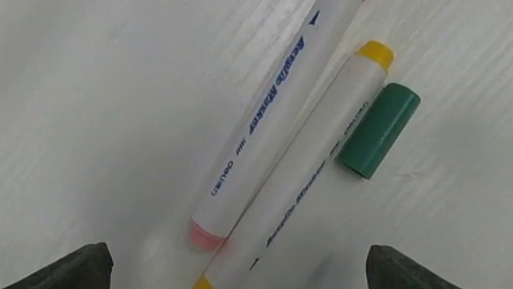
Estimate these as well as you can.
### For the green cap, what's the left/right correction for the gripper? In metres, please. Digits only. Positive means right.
0.049

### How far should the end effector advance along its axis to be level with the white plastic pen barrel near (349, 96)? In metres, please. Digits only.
0.042

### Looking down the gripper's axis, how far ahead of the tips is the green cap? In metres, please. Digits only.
0.039

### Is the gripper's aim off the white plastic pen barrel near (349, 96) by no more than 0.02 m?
nope

